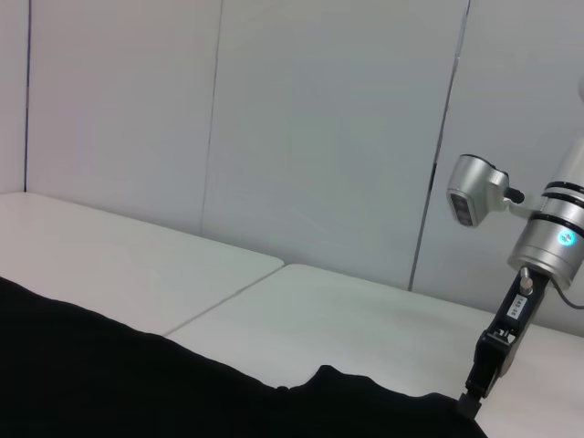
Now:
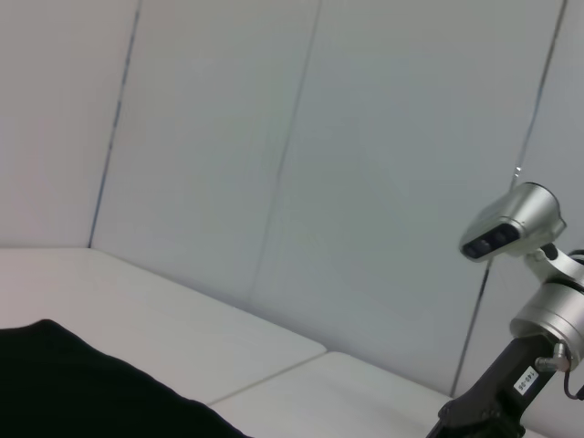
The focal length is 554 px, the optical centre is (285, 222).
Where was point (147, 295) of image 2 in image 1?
[92, 233]
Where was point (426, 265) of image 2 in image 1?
[374, 166]
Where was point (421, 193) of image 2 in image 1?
[362, 92]
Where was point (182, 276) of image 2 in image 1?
[128, 209]
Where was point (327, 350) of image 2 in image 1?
[284, 264]
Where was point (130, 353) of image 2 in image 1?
[77, 294]
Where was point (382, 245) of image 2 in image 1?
[329, 151]
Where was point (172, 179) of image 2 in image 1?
[101, 107]
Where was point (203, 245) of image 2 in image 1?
[145, 175]
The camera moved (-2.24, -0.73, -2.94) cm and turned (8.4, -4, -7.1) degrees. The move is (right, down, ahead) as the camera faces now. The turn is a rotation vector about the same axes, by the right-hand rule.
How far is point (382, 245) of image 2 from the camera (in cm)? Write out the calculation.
In image 1: (329, 151)
Lens distortion: small
Without the rotation = (329, 151) rotated by (-8.4, 4, 7.1) degrees = (371, 241)
Parallax in x = 371 - 382 = -11 px
Pixels from centre = 371 - 285 = 86 px
Depth = (focal length · move right - pixels from centre · move ahead) / parallax = (554 · (-2.24) - 86 · (-2.94)) / (-11) = (-1240.96 - (-252.84)) / (-11) = -988.12 / (-11) = 89.8 cm
